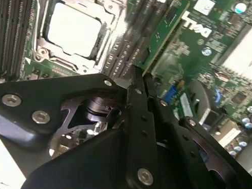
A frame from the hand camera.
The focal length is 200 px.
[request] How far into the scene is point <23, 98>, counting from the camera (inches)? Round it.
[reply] Around 3in
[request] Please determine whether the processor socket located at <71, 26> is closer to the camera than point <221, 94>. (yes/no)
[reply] Yes
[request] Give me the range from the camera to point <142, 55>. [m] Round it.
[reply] Around 0.19m
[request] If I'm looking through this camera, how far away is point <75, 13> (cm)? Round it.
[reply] Around 17cm
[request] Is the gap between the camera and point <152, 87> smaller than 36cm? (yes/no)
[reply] Yes
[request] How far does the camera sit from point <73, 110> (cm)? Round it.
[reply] Around 10cm
